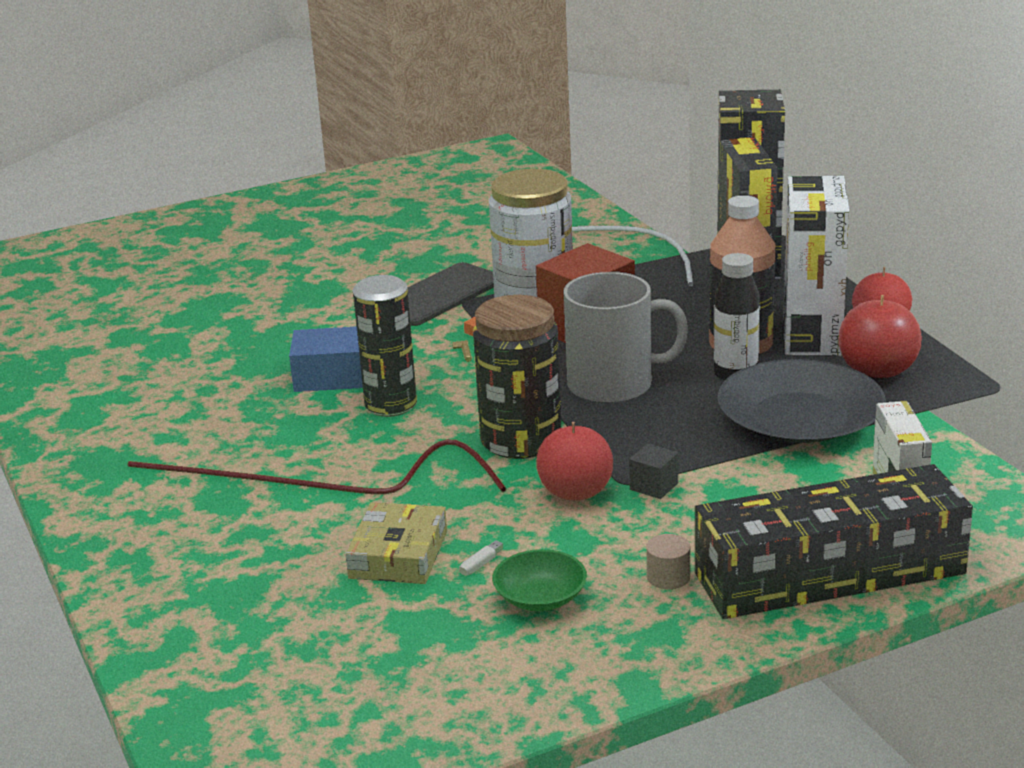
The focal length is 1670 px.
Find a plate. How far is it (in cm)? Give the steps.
Location: (801, 399)
Opposite edges: (718, 401), (885, 401)
Size in pixels = 885 - 718 = 167 px
Physical size: about 15.8 cm
Distance from the camera = focal length * physical size / size in pixels = 1670 * 15.8 / 167 = 158.0 cm
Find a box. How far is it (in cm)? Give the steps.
Location: (831, 540)
Opposite edges: (694, 565), (971, 516)
Size in pixels = sqrt((971 - 694)^2 + (565 - 516)^2) = 281 px
Physical size: about 22.6 cm
Distance from the camera = focal length * physical size / size in pixels = 1670 * 22.6 / 281 = 134.3 cm
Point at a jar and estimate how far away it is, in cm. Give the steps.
Location: (516, 374)
Opposite edges: (513, 295), (521, 458)
Size in pixels = sqrt((521 - 513)^2 + (458 - 295)^2) = 163 px
Physical size: about 15.2 cm
Distance from the camera = focal length * physical size / size in pixels = 1670 * 15.2 / 163 = 155.7 cm
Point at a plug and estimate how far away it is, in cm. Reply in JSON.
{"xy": [480, 558], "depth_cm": 141.7}
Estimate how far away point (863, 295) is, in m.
1.75
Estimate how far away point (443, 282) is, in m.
1.92
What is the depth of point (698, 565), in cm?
138.3
